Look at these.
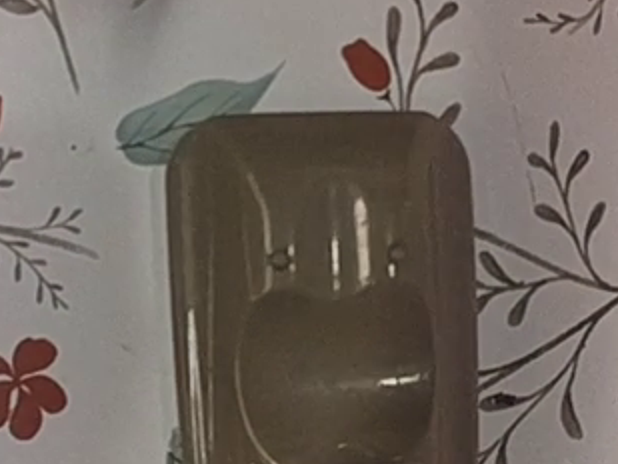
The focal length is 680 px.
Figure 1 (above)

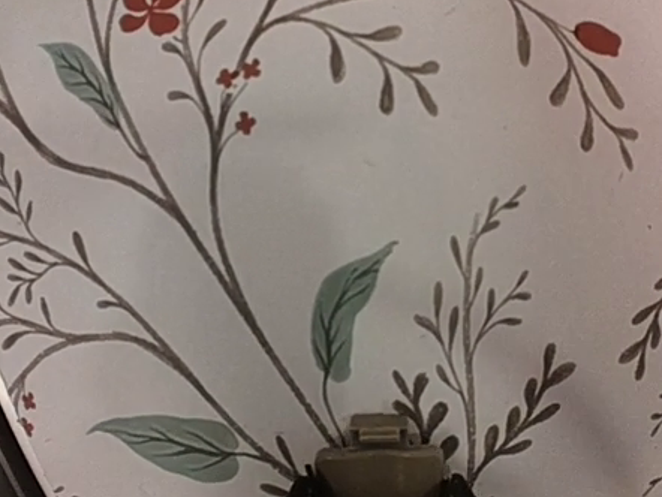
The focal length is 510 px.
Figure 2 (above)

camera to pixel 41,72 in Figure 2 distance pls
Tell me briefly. Approximately 9.9 centimetres.
